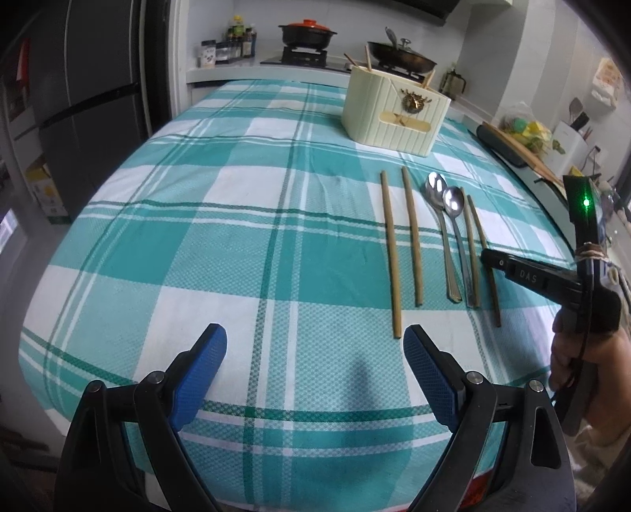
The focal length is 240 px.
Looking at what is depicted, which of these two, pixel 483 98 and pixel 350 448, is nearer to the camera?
pixel 350 448

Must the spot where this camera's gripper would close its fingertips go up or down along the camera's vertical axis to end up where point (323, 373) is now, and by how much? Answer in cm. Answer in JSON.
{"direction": "down", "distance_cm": 3.2}

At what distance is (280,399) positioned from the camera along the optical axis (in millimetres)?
119

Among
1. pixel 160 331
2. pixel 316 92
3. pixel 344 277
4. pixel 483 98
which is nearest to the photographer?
pixel 160 331

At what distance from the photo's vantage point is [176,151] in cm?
27.6

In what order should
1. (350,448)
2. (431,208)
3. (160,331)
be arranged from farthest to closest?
(431,208) → (160,331) → (350,448)

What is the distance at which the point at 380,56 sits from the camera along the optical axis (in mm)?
716

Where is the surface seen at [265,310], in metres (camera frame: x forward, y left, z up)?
(0.156, 0.031, -0.033)

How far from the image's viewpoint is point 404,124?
0.32 m

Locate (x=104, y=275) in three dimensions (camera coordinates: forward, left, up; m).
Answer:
(0.146, 0.172, -0.012)

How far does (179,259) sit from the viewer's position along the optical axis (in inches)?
6.72

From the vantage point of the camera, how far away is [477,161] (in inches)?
17.52

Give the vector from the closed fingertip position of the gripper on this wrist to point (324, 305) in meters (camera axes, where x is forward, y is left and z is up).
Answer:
(0.034, -0.008, 0.005)

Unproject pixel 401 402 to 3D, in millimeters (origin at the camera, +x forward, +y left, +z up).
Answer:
(124, -54, -87)

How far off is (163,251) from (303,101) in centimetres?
49.0

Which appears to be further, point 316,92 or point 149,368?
point 316,92

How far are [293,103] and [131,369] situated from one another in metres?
0.56

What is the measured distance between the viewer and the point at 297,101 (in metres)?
0.48

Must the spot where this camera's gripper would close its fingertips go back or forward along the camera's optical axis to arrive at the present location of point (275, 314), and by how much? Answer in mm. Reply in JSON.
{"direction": "forward", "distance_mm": 24}

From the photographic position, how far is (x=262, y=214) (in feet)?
0.71

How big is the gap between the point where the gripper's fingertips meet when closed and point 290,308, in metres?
0.03

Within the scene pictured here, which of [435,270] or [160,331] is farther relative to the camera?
[435,270]

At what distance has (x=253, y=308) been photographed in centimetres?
15.5

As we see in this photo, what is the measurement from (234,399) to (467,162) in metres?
0.56

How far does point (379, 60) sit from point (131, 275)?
1.14m

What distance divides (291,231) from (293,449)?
6.46 inches

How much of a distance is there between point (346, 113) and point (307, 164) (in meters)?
0.18
